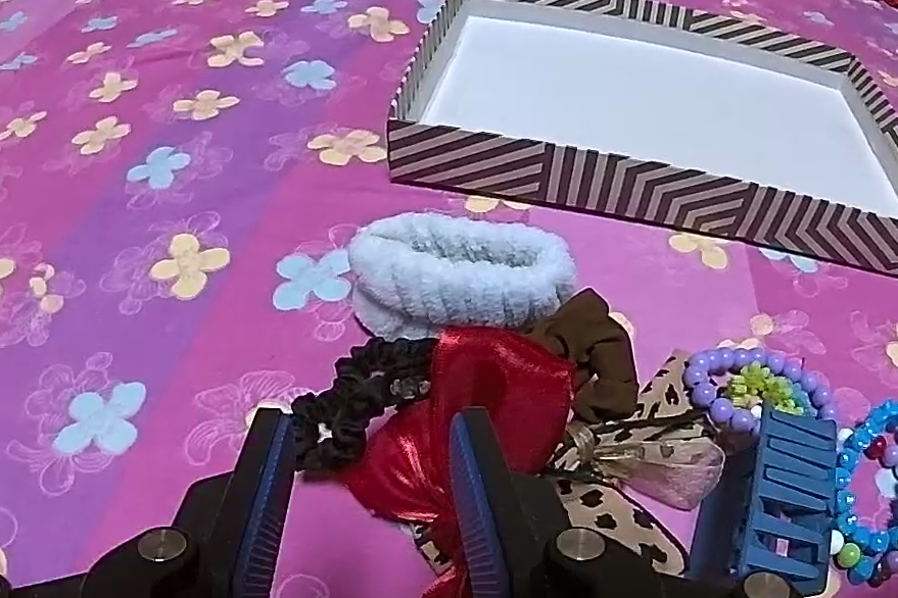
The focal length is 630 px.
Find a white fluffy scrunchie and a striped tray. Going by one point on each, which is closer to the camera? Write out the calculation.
White fluffy scrunchie: at (426, 272), depth ~ 22.2 cm
Striped tray: at (426, 152), depth ~ 30.7 cm
Compare the depths: 22.2 < 30.7
Answer: white fluffy scrunchie
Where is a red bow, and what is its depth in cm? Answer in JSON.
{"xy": [488, 369], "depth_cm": 17.5}
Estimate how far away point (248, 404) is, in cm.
23.7
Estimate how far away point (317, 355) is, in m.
0.253
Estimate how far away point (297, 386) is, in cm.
24.3
